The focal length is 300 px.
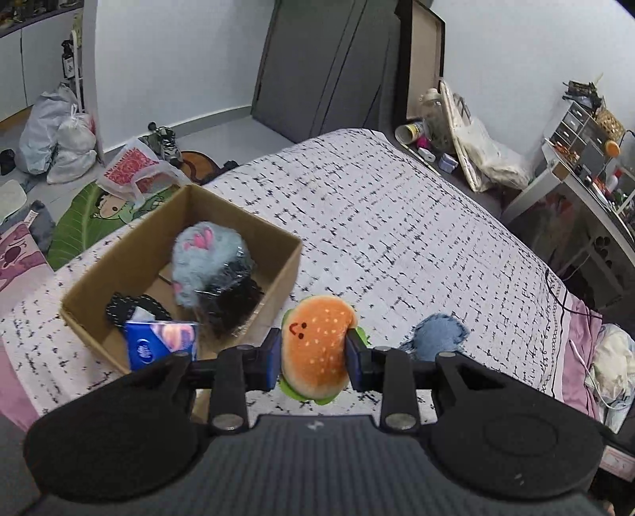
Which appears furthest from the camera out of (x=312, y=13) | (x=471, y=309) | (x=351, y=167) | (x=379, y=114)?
(x=312, y=13)

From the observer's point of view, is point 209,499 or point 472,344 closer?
point 209,499

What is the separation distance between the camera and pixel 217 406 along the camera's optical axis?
65 mm

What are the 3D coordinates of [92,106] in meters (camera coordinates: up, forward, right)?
(0.646, 0.814, -0.904)

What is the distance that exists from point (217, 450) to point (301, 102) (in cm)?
152.5

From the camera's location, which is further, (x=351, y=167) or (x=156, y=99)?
(x=156, y=99)

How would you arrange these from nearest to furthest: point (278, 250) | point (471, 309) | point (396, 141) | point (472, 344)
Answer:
point (278, 250) < point (472, 344) < point (471, 309) < point (396, 141)

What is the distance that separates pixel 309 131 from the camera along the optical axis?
1.383 metres

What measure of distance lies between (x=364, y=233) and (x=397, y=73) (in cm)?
57.1

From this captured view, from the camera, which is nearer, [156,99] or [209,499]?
[209,499]

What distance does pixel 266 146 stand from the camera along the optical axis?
4.509 ft

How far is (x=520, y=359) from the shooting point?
35.9cm

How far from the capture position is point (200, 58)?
101.8 cm

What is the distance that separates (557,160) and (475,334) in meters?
0.468

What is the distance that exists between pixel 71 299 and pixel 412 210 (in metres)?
0.533

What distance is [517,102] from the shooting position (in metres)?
0.736

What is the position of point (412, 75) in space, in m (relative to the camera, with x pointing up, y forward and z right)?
(0.543, 0.687, 0.280)

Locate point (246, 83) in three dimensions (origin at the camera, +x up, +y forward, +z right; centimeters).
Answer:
(97.4, 134.5, -36.9)

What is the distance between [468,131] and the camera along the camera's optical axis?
28.42 inches

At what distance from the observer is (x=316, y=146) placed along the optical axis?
0.579 meters

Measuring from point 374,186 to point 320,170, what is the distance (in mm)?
105

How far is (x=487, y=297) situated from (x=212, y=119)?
1456 mm

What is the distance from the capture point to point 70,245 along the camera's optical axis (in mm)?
738
